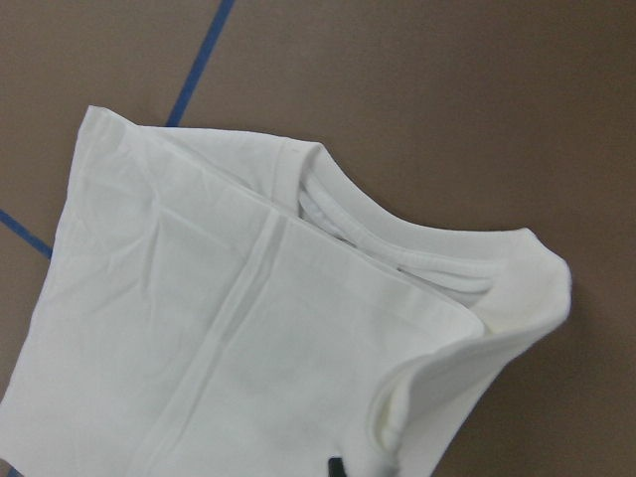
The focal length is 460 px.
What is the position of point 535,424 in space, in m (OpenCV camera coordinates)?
(0.133, 0.116, 0.282)

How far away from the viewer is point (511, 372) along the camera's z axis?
285 millimetres

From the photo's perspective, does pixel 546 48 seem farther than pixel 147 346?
No

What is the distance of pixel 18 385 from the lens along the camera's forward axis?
1.378 feet

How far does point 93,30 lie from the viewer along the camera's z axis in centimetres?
37.2

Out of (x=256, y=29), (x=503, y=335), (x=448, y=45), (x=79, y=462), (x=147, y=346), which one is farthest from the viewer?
(x=79, y=462)

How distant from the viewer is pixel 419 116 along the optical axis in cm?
29.5

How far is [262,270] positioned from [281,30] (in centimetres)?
17.0

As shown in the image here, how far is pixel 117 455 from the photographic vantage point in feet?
1.267

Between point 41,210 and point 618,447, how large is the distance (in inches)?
18.24

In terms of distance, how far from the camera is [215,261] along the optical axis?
1.120 ft

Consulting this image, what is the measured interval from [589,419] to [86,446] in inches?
15.35

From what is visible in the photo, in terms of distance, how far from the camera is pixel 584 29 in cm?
26.3

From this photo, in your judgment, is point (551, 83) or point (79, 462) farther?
point (79, 462)

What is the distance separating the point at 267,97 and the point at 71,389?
0.301 metres

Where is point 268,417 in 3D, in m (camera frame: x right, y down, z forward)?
(-0.037, 0.133, 0.337)

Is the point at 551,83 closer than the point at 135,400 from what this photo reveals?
Yes

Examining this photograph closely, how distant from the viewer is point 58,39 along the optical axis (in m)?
0.385

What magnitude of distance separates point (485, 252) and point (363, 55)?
0.151 m

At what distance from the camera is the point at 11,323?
42.0 cm

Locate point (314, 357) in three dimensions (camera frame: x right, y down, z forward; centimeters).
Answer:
(-0.3, 8.5, 32.4)

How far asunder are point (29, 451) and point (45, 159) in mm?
268

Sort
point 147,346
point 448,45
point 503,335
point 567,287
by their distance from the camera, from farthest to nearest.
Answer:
1. point 147,346
2. point 448,45
3. point 567,287
4. point 503,335
